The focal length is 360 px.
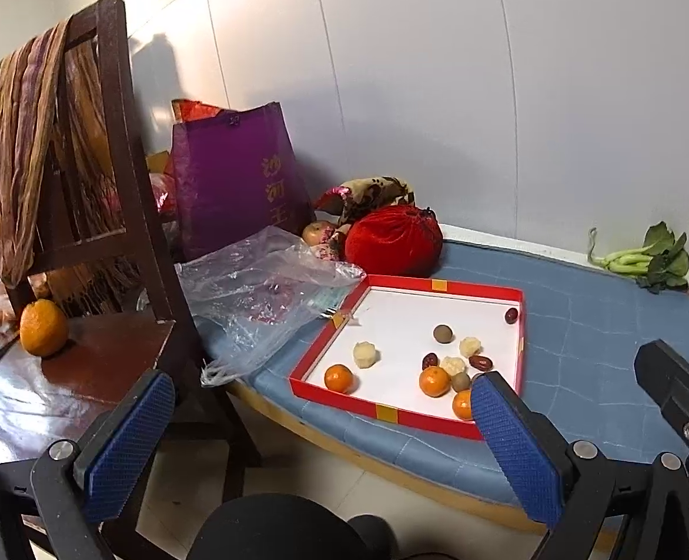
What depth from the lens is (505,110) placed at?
546mm

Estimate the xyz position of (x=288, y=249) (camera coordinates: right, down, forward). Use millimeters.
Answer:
(-97, -53, 618)

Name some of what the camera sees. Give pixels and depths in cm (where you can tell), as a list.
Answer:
- purple bag (232, 176): 57.7 cm
- clear plastic bag (253, 294)
- red-rimmed white tray (447, 285): 54.7 cm
- red pouch (394, 241): 58.7 cm
- wooden chair (141, 197): 40.2 cm
- bigger orange (42, 326): 37.7 cm

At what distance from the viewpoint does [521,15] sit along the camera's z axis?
429 millimetres

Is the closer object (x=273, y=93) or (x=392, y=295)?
(x=392, y=295)

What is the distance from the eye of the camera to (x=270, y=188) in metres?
0.625

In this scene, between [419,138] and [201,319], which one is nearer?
[201,319]

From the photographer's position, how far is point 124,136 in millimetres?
368

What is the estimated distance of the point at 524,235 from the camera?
648 millimetres

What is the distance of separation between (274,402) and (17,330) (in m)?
0.535

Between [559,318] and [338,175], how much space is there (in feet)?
1.935

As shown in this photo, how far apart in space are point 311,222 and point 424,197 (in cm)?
24.8

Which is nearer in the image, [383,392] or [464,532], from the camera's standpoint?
[383,392]

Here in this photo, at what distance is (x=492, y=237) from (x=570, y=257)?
162 mm

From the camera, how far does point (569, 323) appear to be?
0.452m

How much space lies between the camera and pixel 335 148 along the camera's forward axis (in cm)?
80.3

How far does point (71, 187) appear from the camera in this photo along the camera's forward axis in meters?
0.396

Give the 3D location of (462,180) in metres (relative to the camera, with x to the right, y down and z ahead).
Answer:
(0.236, -0.194, 0.671)
